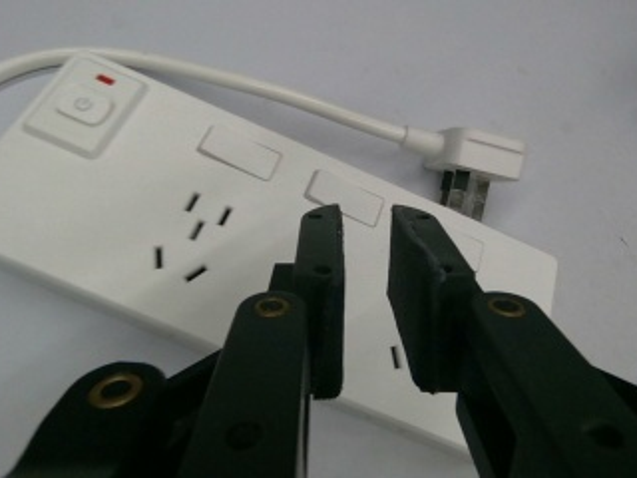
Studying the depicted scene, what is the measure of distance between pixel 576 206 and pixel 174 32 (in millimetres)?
222

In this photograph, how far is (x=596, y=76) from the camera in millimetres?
257

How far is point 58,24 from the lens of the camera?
207 mm

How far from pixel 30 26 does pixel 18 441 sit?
17.8 centimetres

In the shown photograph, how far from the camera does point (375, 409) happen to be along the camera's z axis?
0.14 meters

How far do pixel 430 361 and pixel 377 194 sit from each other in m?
0.10

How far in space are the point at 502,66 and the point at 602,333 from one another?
15.4cm

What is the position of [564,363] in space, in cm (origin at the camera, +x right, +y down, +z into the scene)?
(3.5, 1.8, 5.9)

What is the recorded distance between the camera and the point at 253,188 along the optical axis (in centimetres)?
16.5

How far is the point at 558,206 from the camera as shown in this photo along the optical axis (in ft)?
0.71

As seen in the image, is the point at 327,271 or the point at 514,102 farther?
the point at 514,102

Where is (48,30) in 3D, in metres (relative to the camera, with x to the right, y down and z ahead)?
(-0.125, -0.097, 0.205)

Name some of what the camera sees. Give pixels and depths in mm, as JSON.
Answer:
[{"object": "power strip", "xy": [215, 228], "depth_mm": 157}]

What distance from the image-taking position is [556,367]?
0.06 metres

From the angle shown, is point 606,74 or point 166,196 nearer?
point 166,196

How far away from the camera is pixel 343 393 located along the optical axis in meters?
0.14

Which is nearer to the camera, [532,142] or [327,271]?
[327,271]

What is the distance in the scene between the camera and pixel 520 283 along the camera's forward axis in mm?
170
